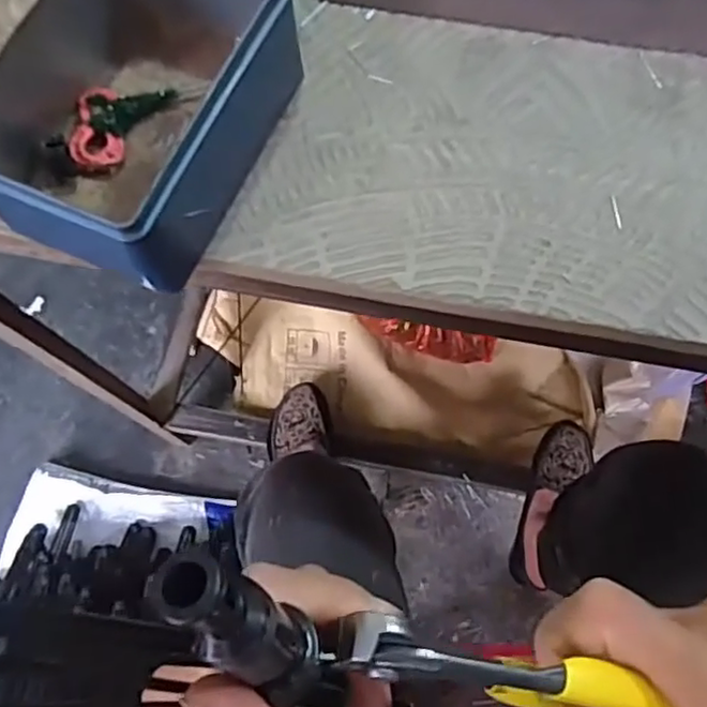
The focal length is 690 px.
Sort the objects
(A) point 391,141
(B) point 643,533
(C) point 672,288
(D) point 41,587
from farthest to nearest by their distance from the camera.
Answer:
(D) point 41,587, (B) point 643,533, (A) point 391,141, (C) point 672,288

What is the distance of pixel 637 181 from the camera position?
345 mm

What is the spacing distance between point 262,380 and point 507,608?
1.670 feet

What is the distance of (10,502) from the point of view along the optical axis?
115.2 centimetres

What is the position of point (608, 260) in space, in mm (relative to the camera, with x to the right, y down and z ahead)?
(125, -45, 331)

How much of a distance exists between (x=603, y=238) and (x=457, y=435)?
2.274 ft

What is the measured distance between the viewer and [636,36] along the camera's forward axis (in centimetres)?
37.5

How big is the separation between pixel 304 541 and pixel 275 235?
23.0cm

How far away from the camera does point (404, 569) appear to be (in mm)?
1054

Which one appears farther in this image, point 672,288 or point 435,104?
point 435,104

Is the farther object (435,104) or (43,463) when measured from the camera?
(43,463)

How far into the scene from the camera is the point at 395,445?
3.140ft

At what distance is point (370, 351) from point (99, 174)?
2.195 ft

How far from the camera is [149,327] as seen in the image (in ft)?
4.019

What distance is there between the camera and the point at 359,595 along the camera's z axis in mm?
196

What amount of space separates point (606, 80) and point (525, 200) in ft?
0.294

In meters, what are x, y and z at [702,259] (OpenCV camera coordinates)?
(0.172, -0.046, 0.330)

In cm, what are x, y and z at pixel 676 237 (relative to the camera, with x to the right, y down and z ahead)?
(16.0, -5.7, 33.4)

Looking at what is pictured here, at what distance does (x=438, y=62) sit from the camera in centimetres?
37.6

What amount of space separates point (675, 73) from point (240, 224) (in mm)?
245

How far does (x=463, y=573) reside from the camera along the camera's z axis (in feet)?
3.453

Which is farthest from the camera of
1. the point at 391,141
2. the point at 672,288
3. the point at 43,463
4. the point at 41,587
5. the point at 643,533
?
the point at 43,463

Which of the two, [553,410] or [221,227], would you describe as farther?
[553,410]
